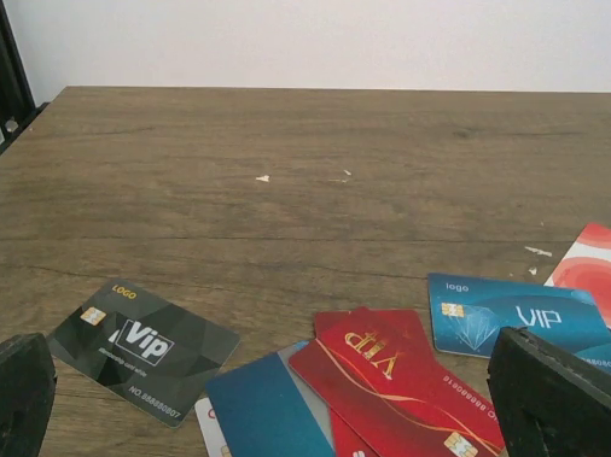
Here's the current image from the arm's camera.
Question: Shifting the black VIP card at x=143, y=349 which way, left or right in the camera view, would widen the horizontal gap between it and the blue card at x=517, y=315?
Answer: Left.

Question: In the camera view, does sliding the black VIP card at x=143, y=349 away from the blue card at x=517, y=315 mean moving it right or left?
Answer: Left.

